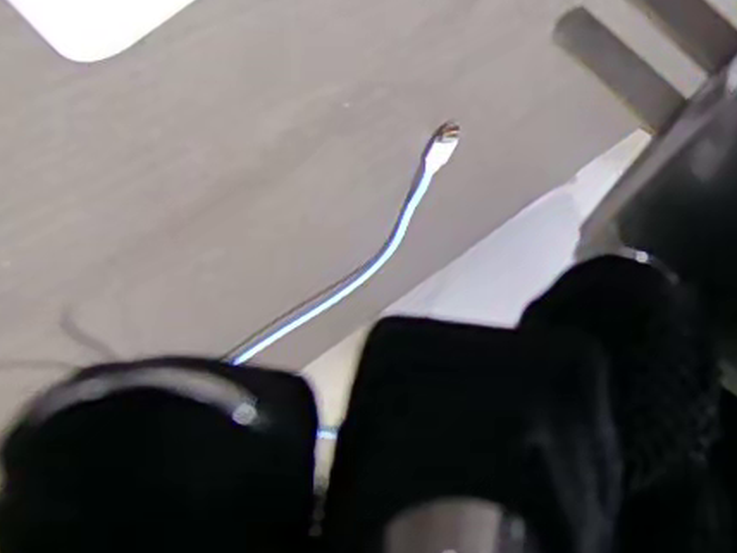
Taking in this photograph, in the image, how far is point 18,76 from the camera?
0.20 m

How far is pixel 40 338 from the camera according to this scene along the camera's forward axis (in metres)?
0.30

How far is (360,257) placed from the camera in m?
0.48

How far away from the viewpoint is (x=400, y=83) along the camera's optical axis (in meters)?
0.34

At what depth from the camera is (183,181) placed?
0.947 feet

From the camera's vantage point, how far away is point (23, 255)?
0.26 metres

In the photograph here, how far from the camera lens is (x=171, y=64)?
23.8cm

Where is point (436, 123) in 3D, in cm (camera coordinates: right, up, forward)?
(3.1, 6.4, 39.8)

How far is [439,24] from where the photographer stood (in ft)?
1.07

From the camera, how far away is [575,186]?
0.69 meters

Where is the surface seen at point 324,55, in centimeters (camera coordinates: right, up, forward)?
(-1.1, 6.5, 28.7)

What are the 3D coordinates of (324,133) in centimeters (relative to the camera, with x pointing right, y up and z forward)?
(-1.2, 4.8, 33.0)
